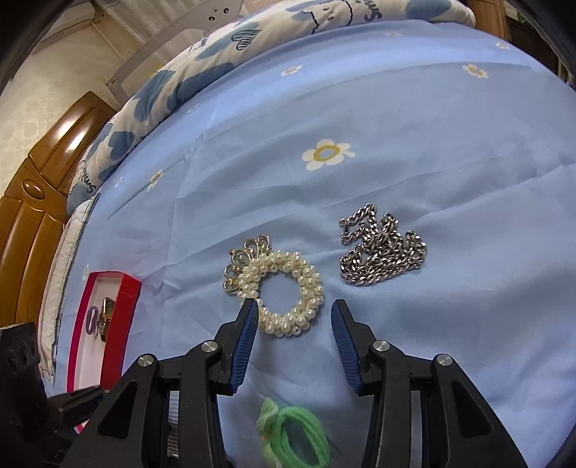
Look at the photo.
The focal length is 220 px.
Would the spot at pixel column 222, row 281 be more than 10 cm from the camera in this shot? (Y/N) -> Y
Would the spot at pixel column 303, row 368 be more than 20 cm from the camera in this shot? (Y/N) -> N
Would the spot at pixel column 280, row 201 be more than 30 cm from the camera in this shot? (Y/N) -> N
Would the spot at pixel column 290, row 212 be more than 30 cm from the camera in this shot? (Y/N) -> N
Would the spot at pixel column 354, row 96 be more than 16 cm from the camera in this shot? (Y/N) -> Y
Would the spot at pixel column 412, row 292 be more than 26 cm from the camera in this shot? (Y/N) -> N
